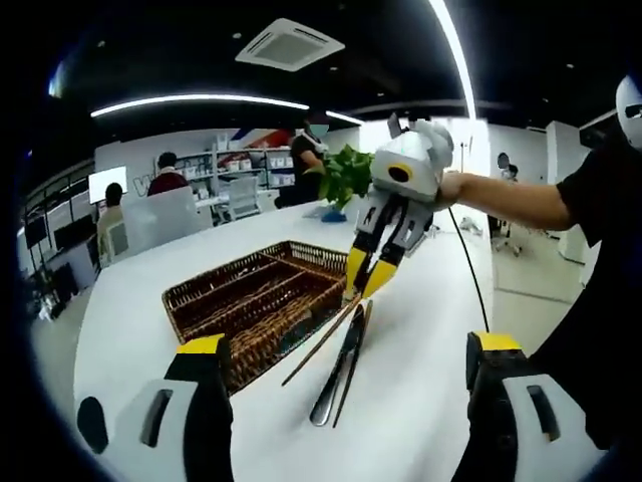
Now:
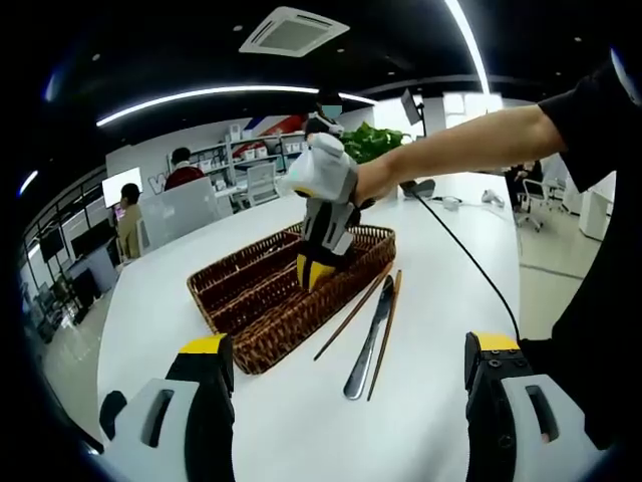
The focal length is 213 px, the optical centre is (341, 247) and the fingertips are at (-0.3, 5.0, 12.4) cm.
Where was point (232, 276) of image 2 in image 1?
[206, 295]
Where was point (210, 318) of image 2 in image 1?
[182, 338]
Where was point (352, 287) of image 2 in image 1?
[321, 316]
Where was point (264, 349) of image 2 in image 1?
[234, 373]
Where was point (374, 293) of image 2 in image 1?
[344, 322]
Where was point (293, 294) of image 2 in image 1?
[264, 319]
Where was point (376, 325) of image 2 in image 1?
[344, 354]
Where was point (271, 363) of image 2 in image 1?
[240, 385]
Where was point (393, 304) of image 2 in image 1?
[362, 333]
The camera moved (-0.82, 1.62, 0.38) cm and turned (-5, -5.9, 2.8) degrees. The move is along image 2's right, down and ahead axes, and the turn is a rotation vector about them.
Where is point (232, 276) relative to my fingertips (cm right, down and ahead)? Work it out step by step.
Same point in image 1: (206, 295)
Lens distortion: too large to triangulate
Depth ≈ 32.3 cm
Right of the camera ≈ -18.4 cm
Down from the camera ≈ 5.0 cm
From the fingertips = (right, down, depth) − fingertips = (-18.4, 5.0, 32.3) − (-0.3, 5.0, 12.4) = (-18.1, 0.0, 19.9) cm
Between the fingers? no
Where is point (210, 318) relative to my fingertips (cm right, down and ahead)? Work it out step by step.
Same point in image 1: (182, 338)
Lens distortion: too large to triangulate
Depth ≈ 21.7 cm
Right of the camera ≈ -16.3 cm
Down from the camera ≈ 8.9 cm
From the fingertips = (right, down, depth) − fingertips = (-16.3, 8.9, 21.7) − (-0.3, 5.0, 12.4) = (-16.0, 3.9, 9.3) cm
Between the fingers? no
